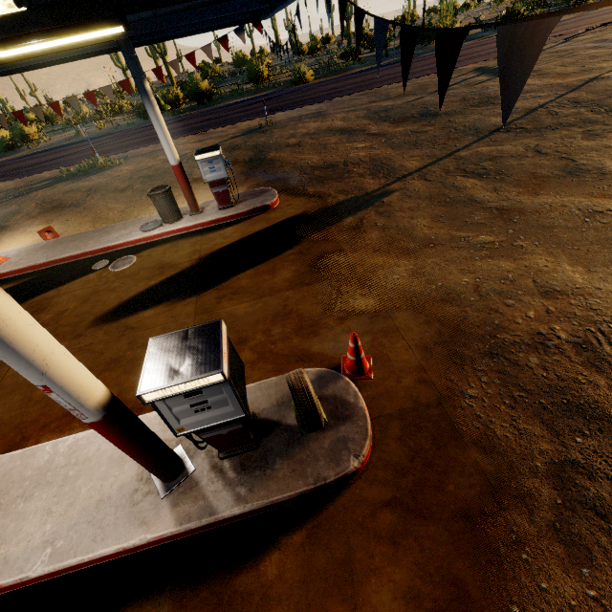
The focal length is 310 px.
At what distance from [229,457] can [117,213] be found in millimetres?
10213

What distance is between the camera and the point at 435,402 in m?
3.74

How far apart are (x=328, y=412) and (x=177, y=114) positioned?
2839 cm

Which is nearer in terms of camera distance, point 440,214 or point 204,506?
point 204,506

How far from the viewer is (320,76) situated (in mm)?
25734

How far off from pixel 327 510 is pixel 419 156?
1003cm

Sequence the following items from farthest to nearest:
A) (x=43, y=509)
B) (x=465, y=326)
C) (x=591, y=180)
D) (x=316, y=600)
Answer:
(x=591, y=180) → (x=465, y=326) → (x=43, y=509) → (x=316, y=600)

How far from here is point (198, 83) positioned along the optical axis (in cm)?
2439

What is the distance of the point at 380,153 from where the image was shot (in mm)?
10406

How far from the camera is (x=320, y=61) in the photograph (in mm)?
33156

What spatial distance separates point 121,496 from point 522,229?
7699 millimetres

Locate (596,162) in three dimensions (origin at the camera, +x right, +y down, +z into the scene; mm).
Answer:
(6958, -3450, 7336)

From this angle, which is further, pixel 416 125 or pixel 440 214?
pixel 416 125

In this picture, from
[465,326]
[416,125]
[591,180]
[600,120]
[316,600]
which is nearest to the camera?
[316,600]

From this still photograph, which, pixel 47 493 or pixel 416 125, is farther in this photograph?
pixel 416 125

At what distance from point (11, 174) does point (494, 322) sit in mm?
24675

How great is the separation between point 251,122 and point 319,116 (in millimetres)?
4014

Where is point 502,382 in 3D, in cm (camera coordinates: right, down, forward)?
(245, 95, 381)

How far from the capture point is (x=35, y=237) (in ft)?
33.1

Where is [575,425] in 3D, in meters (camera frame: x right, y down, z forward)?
(2.91, 1.29, 3.30)

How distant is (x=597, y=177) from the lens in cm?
691

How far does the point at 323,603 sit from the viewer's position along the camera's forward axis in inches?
102

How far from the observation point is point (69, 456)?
3.78 m
